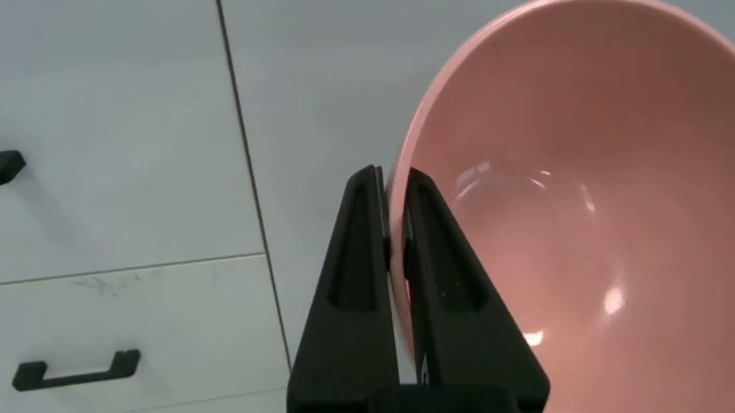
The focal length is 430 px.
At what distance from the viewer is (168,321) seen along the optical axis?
14.64 inches

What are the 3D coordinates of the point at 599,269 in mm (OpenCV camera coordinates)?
(92, 25, 173)

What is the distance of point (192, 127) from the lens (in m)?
0.266

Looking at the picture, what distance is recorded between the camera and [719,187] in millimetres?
152

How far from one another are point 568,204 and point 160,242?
0.276 m

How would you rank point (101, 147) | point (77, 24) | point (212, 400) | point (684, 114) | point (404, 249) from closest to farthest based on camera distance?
point (404, 249) → point (684, 114) → point (77, 24) → point (101, 147) → point (212, 400)

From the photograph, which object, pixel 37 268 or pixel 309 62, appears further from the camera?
pixel 37 268

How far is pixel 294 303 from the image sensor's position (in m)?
0.384

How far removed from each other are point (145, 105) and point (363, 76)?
0.131m

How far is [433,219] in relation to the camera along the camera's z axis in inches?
3.95

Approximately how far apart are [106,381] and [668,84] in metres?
0.490

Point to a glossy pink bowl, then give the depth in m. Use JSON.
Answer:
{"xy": [601, 163], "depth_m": 0.168}

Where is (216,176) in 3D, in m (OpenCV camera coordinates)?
(-0.102, -0.020, 0.291)

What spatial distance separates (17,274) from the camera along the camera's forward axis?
0.317m

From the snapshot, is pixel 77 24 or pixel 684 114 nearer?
pixel 684 114

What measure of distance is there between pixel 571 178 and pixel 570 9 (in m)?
0.074

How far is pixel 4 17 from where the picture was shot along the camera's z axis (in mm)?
215

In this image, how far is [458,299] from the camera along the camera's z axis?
0.082 m
